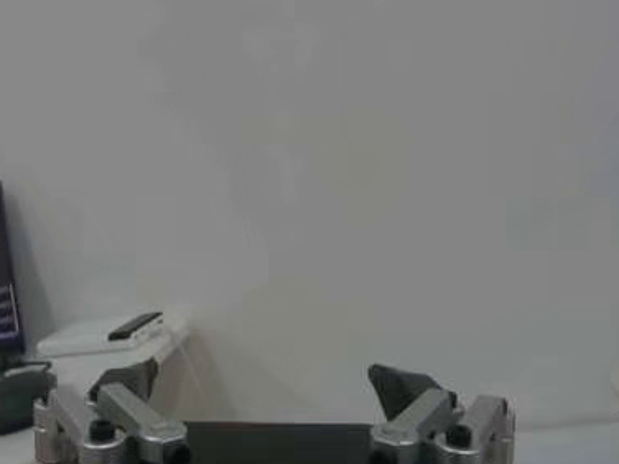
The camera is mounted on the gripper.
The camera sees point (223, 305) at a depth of 0.709m.
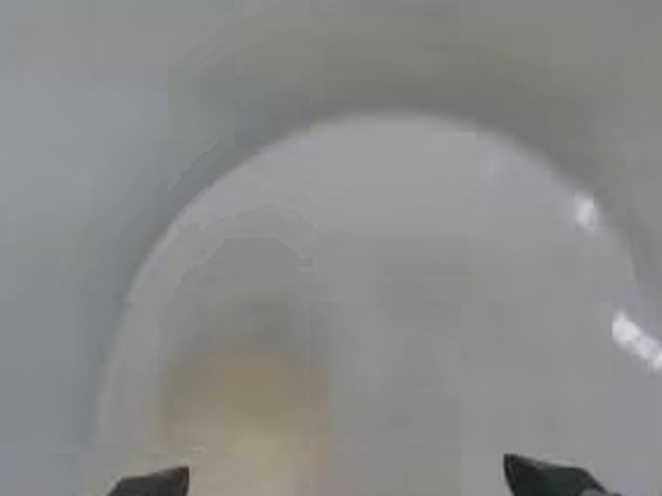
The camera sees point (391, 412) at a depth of 0.404m.
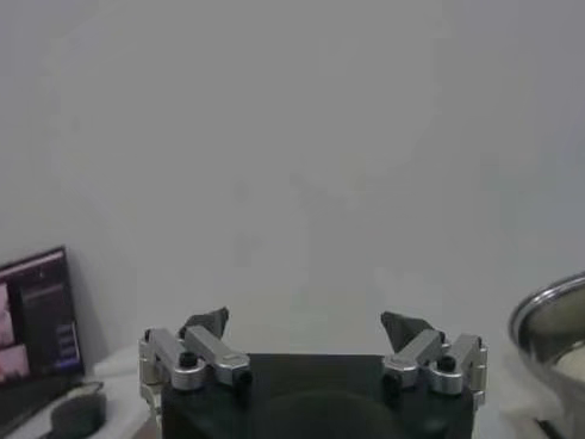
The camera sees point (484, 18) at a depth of 0.591m.
